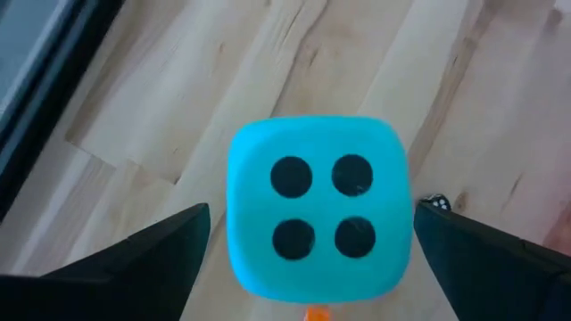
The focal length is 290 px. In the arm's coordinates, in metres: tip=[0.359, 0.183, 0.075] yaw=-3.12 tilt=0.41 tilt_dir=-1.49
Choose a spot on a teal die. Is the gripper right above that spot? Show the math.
Teal die: at (317, 207)
Going straight down, the gripper lands at: (313, 211)
Error right in the image ≈ 0.001 m
Error up in the image ≈ 0.001 m
Image right, in the arm's axes = (cos(yaw), sin(yaw)) = (cos(-3.12), sin(-3.12)) = (-1.000, -0.022)
Image up, in the arm's axes = (-sin(yaw), cos(yaw)) = (0.022, -1.000)
Move = error right × image right + error up × image up = 0.001 × (-1.000, -0.022) + 0.001 × (0.022, -1.000) = (-0.001, -0.001) m
Target = tip + move = (0.359, 0.183) + (-0.001, -0.001) = (0.358, 0.182) m
Length of the move = √((-0.001)² + (-0.001)²) = 0.001 m
Lined up (within 0.02 m)? 0.001 < 0.02, so yes
